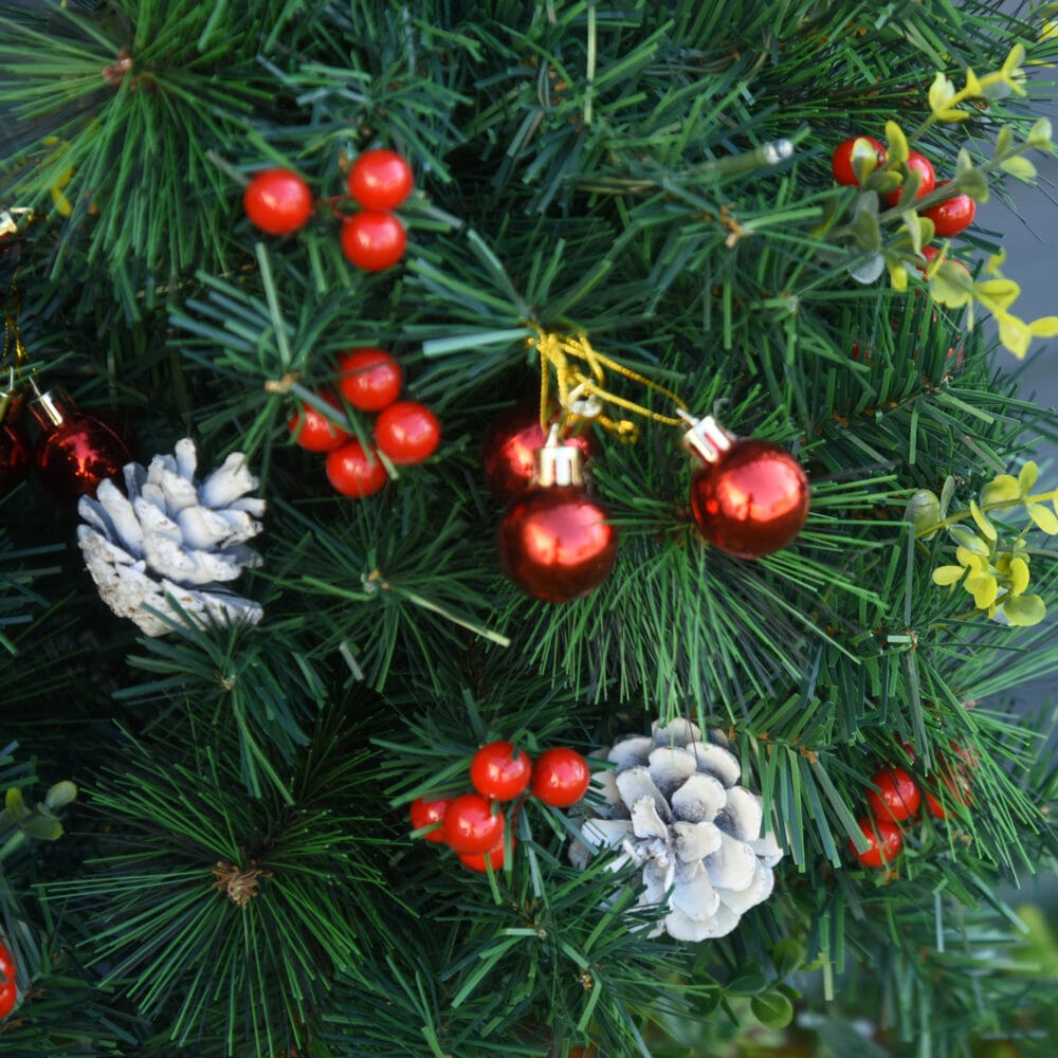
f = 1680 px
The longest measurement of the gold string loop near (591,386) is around 4 cm.
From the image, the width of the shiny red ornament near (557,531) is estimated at 3 cm.
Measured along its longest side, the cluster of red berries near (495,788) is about 4 cm.
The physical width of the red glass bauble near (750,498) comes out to 3 cm.
